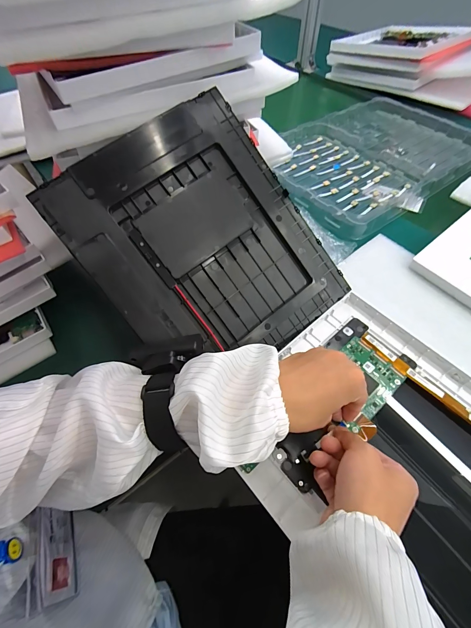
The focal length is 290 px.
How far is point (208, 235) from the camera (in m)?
0.33
